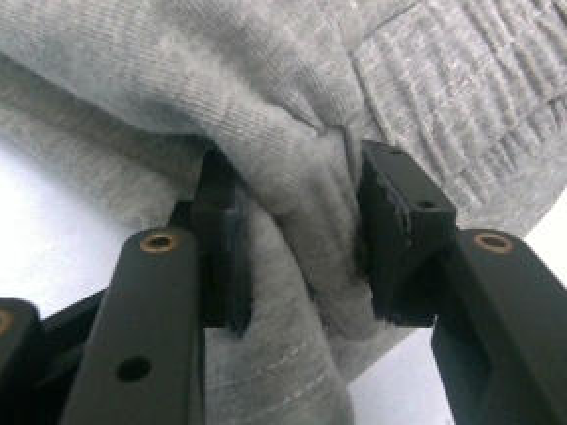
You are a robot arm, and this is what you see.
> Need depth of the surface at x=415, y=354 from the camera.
12 cm
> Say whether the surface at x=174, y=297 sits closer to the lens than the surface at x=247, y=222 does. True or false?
true
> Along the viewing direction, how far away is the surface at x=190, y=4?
8 cm
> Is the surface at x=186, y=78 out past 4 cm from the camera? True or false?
true
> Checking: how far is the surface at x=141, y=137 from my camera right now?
9 cm
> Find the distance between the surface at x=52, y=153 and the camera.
9 cm
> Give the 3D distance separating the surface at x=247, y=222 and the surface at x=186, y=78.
3 cm
